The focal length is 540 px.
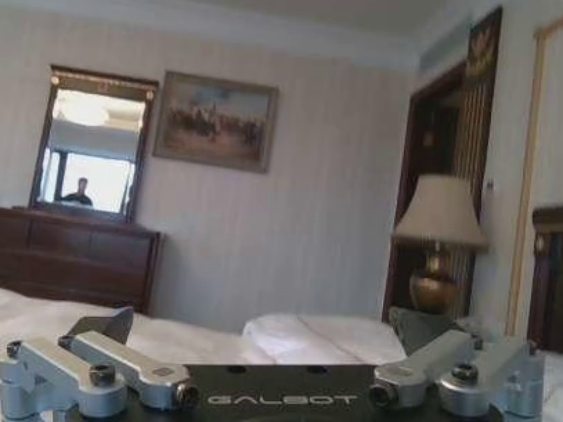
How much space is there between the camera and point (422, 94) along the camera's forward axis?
3680 millimetres

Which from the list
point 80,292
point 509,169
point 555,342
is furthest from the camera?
point 80,292

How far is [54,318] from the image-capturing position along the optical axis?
131.9 cm

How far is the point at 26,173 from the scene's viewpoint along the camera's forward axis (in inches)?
138.78

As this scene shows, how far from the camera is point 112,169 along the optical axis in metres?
3.597

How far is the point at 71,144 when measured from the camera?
140.12 inches

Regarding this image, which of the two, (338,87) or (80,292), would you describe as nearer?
(80,292)

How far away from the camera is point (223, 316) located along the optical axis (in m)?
3.672

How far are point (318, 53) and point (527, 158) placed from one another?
192.3 centimetres

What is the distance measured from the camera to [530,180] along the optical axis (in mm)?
2324

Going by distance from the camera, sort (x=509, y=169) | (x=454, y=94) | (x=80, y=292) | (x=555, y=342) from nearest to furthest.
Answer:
(x=555, y=342)
(x=509, y=169)
(x=80, y=292)
(x=454, y=94)

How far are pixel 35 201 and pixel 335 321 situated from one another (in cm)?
255.7

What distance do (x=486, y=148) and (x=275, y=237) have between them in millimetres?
1535

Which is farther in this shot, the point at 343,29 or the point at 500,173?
the point at 343,29

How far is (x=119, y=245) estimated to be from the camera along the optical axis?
3.145 meters

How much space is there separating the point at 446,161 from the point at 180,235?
1.844 metres

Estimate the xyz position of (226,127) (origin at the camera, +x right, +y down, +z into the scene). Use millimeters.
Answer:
(-389, -579, 3743)

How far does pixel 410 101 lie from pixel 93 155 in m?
2.244

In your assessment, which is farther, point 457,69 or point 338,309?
point 338,309

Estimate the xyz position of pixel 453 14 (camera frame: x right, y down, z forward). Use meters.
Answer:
(1.041, -1.202, 3.351)

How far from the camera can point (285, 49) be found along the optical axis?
3.842 meters

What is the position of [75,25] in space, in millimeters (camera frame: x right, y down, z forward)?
(-1436, -1294, 3626)

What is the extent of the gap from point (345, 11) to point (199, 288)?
6.867 feet
